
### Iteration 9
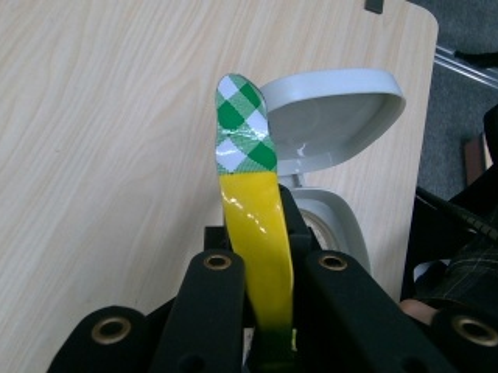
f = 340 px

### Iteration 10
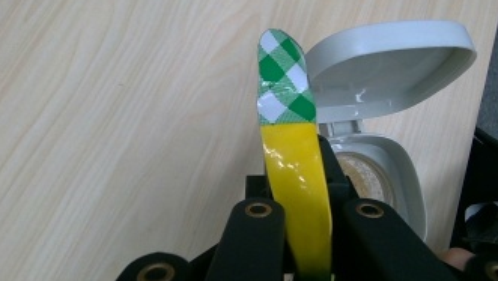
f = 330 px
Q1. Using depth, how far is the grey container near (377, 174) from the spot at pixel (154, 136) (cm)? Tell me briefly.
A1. Roughly 18.3 cm in a straight line.

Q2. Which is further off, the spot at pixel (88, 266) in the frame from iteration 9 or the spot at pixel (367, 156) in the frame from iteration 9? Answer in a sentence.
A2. The spot at pixel (367, 156) in the frame from iteration 9 is further.

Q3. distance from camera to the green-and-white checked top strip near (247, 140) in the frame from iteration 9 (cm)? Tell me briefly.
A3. Maybe 9.0 cm.

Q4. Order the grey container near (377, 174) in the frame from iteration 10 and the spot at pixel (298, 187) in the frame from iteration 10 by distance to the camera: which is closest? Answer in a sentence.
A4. The spot at pixel (298, 187) in the frame from iteration 10 is in front.

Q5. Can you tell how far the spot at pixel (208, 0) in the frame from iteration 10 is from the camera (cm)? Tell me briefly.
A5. Depth: 31.4 cm.

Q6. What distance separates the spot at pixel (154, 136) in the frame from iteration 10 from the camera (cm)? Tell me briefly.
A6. Looks like 28.3 cm.

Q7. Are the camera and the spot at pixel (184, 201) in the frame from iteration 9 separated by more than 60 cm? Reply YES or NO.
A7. NO

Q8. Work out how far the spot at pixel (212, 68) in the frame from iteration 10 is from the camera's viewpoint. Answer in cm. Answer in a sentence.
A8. The spot at pixel (212, 68) in the frame from iteration 10 sits about 30.0 cm away.

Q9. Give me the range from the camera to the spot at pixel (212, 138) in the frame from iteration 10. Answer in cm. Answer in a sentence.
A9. The camera is 28.5 cm from the spot at pixel (212, 138) in the frame from iteration 10.

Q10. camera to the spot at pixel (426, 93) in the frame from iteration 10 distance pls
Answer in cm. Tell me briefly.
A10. Close to 16.4 cm.

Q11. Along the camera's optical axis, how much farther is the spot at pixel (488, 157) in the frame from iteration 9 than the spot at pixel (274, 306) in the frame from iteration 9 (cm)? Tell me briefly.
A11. Close to 102.2 cm.

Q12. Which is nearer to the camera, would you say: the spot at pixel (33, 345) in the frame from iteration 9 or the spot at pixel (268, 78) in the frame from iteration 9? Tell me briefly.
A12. the spot at pixel (33, 345) in the frame from iteration 9

